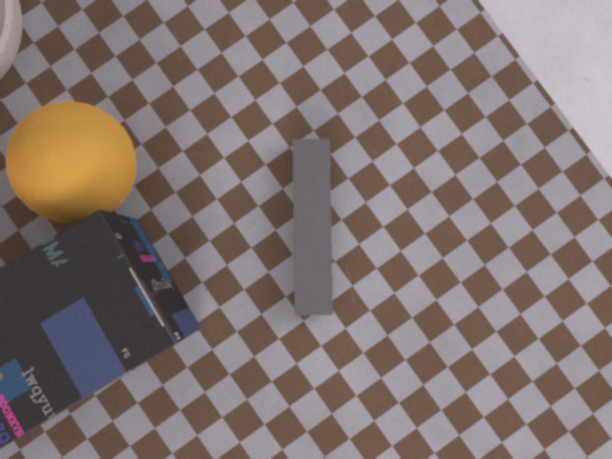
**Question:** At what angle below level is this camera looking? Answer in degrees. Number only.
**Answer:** 87

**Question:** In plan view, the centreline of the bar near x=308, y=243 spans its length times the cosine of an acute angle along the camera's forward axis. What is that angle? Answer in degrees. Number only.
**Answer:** 1

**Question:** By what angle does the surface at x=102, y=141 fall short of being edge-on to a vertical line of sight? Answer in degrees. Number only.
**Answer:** 40

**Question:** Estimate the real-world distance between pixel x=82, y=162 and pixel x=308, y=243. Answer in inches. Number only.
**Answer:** 5.1

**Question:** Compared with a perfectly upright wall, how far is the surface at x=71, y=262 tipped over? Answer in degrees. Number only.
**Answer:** 90

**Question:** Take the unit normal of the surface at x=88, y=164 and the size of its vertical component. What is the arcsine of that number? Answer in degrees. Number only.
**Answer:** 53

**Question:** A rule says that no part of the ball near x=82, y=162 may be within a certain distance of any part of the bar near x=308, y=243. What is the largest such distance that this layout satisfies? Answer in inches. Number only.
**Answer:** 3.5

